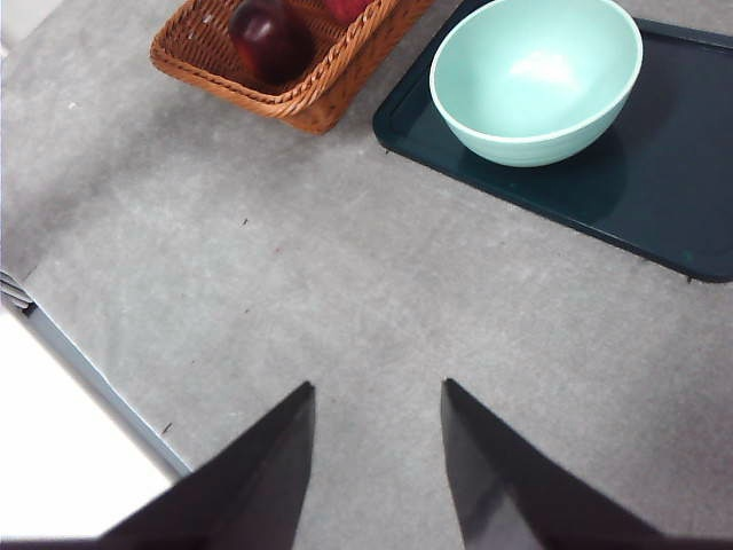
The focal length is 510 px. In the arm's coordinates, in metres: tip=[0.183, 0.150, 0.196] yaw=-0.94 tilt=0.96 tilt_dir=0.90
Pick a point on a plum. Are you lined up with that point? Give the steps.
Plum: pixel (269, 34)
Where the gripper would land, going straight down: (493, 496)
Gap right in the picture: about -0.125 m
Gap up in the picture: about 0.323 m
Picture right, in the arm's axes = (cos(yaw), sin(yaw)) = (cos(-0.94), sin(-0.94)) = (0.590, -0.808)
Picture up, in the arm's axes = (-sin(yaw), cos(yaw)) = (0.808, 0.590)
Move = gap right * picture right + gap up * picture up = -0.125 * (0.590, -0.808) + 0.323 * (0.808, 0.590) = (0.187, 0.292) m
Target = tip + move = (0.183, 0.150) + (0.187, 0.292) = (0.370, 0.442) m
Length of the move = sqrt(0.187^2 + 0.292^2) = 0.347 m
Lined up (within 0.02 m)? 0.347 >= 0.02, so no
